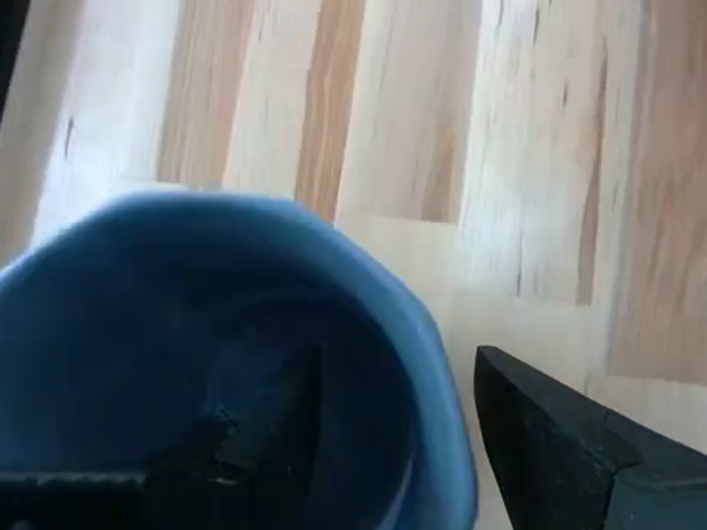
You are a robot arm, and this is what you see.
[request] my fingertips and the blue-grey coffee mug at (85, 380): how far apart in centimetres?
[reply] 6.8 centimeters.
